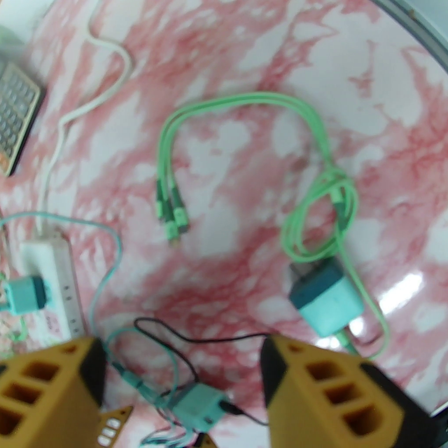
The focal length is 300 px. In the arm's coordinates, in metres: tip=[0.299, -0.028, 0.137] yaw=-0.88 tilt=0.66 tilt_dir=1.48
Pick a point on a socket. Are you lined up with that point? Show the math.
Socket: pixel (45, 257)
Where the gripper would land, going straight down: (273, 271)
Offset right in the picture ≈ -0.235 m
Offset up in the picture ≈ -0.007 m (measured parallel to the ground, though from here the point appears above the landing spot)
Picture right, in the arm's axes = (cos(yaw), sin(yaw)) = (cos(-0.88), sin(-0.88)) = (0.637, -0.771)
Picture up, in the arm's axes = (-sin(yaw), cos(yaw)) = (0.771, 0.637)
Move = offset right × picture right + offset up × picture up = -0.235 × (0.637, -0.771) + (-0.007) × (0.771, 0.637) = (-0.155, 0.177) m
Goal = tip + move = (0.299, -0.028) + (-0.155, 0.177) = (0.144, 0.149) m
Distance to move = √((-0.155)² + 0.177²) = 0.235 m
Lined up (within 0.02 m)? 0.235 ≥ 0.02, so no
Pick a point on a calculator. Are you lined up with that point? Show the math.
Calculator: pixel (8, 95)
Where the gripper would land, going straight down: (273, 271)
Offset right in the picture ≈ -0.343 m
Offset up in the picture ≈ 0.212 m
Picture right, in the arm's axes = (cos(yaw), sin(yaw)) = (cos(-0.88), sin(-0.88)) = (0.637, -0.771)
Picture up, in the arm's axes = (-sin(yaw), cos(yaw)) = (0.771, 0.637)
Move = offset right × picture right + offset up × picture up = -0.343 × (0.637, -0.771) + 0.212 × (0.771, 0.637) = (-0.055, 0.399) m
Goal = tip + move = (0.299, -0.028) + (-0.055, 0.399) = (0.244, 0.371) m
Distance to move = √((-0.055)² + 0.399²) = 0.403 m
Lined up (within 0.02 m)? 0.403 ≥ 0.02, so no
